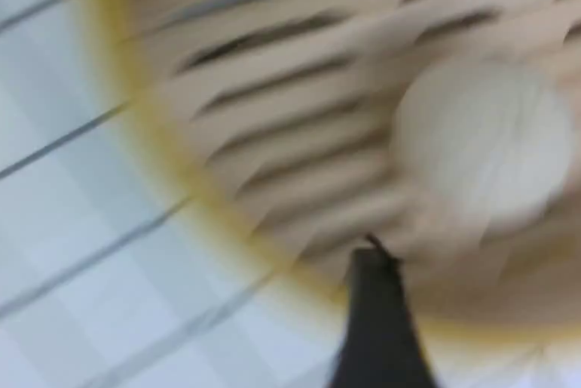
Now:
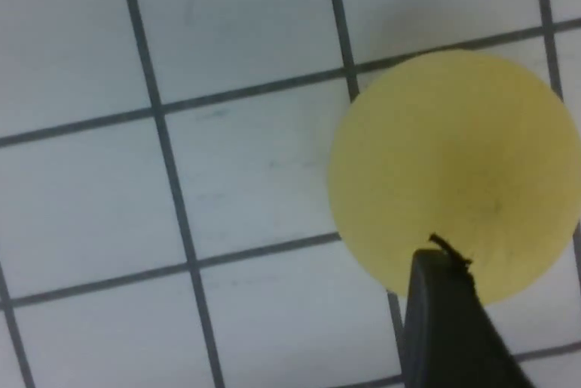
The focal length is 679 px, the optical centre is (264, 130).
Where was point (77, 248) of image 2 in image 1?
out of view
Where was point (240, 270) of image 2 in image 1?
out of view
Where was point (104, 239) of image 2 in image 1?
out of view
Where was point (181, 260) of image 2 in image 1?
out of view
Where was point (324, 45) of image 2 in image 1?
out of view
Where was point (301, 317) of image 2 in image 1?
out of view
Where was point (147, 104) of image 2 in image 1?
out of view
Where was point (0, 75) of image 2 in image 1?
out of view
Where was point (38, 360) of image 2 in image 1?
out of view
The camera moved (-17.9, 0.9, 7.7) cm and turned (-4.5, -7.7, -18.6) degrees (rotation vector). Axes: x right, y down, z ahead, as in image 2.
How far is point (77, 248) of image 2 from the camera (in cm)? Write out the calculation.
Same point in image 1: out of view, so can't triangulate
Depth by eye ≈ 17.3 cm
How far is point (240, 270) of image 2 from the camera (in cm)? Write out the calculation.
Same point in image 1: out of view, so can't triangulate
Depth by eye ≈ 17.4 cm
